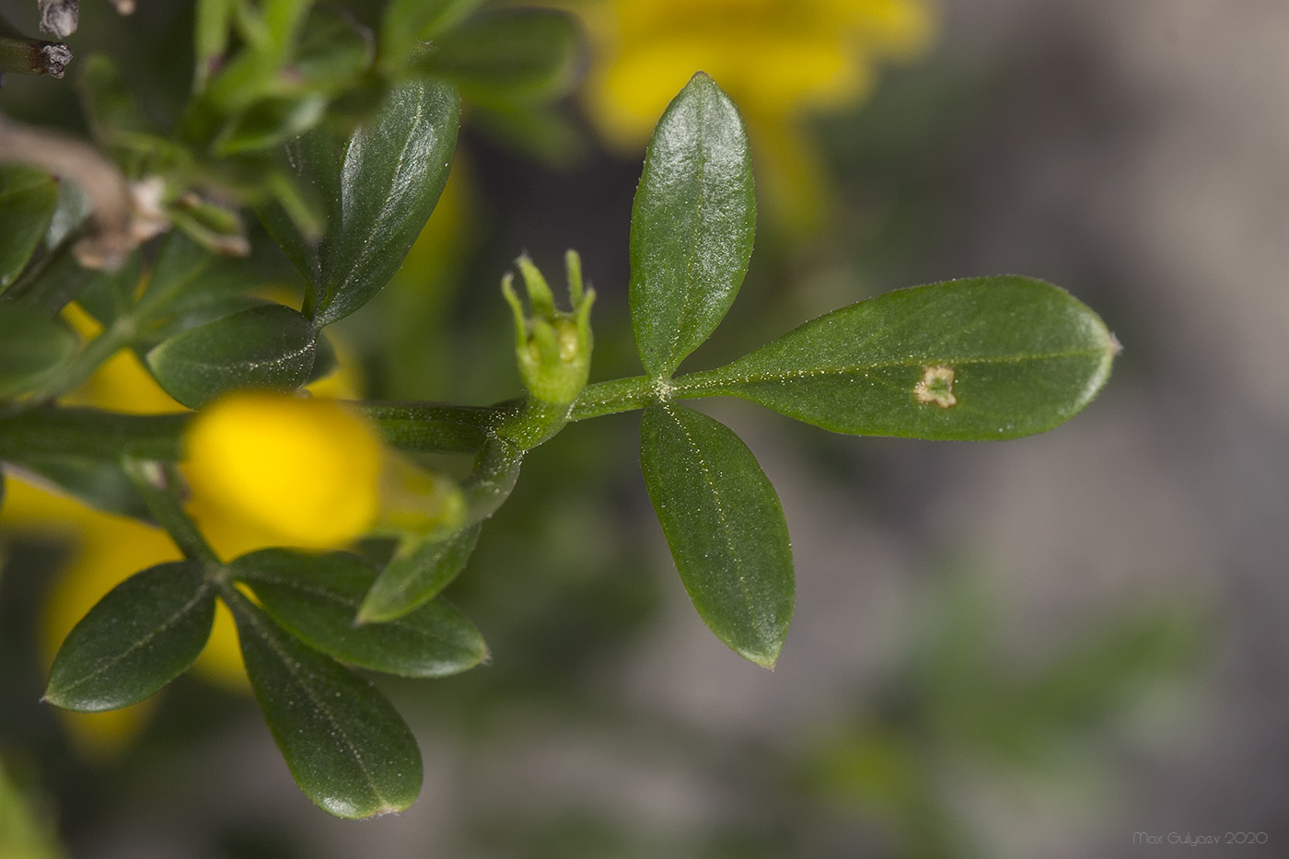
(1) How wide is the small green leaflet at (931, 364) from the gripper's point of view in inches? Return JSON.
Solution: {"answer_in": 0.2}
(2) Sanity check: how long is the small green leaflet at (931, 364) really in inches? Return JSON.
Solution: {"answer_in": 0.6}
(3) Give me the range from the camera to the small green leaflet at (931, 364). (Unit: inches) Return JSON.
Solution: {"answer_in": 2.3}
